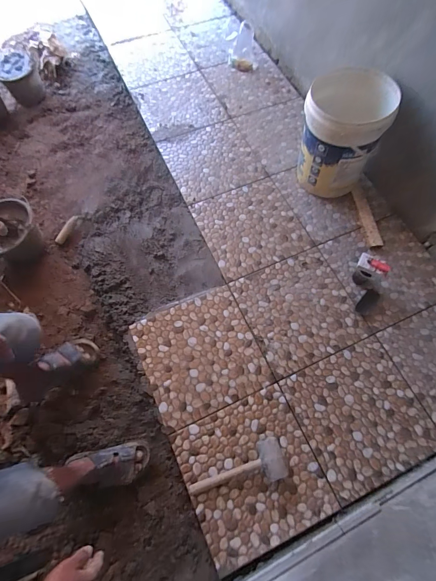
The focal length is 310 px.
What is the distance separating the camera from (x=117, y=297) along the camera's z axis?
1178 mm

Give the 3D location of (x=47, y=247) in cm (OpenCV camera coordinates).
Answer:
(-69.6, -17.4, 127.4)

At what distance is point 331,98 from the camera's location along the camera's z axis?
121.4cm

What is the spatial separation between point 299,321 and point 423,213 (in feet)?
2.165

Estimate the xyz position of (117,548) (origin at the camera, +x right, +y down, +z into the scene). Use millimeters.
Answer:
(-295, 762, 920)

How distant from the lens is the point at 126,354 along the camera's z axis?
1117 mm

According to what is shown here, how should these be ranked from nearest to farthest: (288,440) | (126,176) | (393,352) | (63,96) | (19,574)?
(19,574) < (288,440) < (393,352) < (126,176) < (63,96)

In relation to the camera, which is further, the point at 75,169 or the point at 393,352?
the point at 75,169

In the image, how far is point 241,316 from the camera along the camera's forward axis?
3.790 feet

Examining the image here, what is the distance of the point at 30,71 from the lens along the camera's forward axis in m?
1.490

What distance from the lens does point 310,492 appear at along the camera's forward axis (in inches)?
36.92

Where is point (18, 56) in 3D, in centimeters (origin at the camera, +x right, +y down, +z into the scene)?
(-95.0, -111.7, 148.5)

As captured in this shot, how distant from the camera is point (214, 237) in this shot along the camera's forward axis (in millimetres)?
1273

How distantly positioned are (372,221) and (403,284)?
30.1cm

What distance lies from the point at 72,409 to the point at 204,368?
0.473 meters

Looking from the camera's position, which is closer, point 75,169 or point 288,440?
point 288,440

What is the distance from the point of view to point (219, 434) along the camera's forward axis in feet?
3.298

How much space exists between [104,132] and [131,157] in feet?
0.697

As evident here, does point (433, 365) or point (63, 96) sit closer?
point (433, 365)

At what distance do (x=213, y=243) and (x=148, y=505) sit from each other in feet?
3.029

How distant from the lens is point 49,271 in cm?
124.8

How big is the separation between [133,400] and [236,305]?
0.493 metres

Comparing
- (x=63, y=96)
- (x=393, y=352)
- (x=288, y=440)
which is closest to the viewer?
(x=288, y=440)
